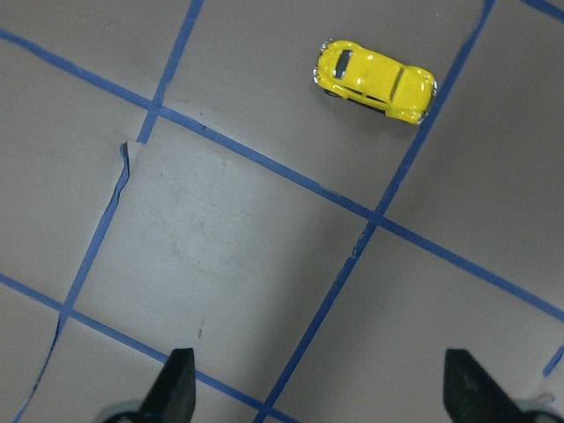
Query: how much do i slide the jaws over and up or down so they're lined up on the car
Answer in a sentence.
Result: Translate 1.8 in to the right and 6.2 in up.
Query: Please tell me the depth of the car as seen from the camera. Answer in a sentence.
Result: That's 14.0 in.
